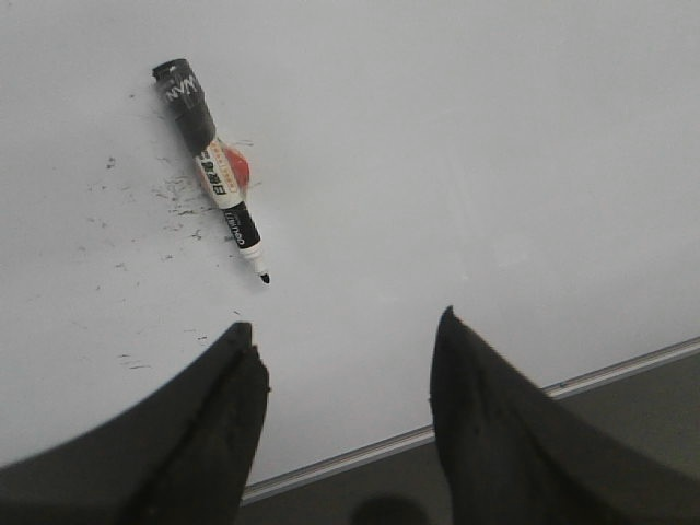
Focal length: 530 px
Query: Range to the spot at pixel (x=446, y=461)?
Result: Roughly 4.3 inches
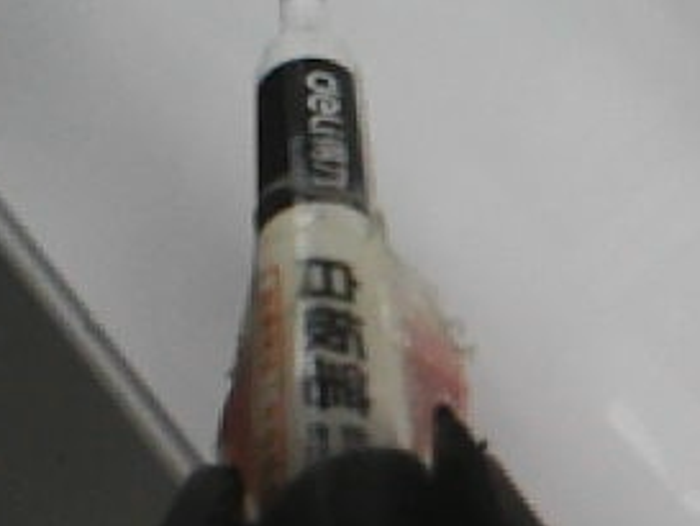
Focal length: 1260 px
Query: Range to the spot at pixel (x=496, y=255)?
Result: Roughly 13.6 inches
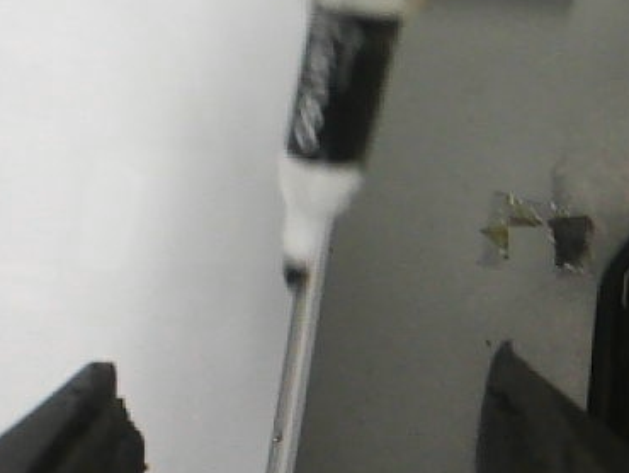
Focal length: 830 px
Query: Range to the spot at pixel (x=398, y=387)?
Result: Roughly 42.4 inches
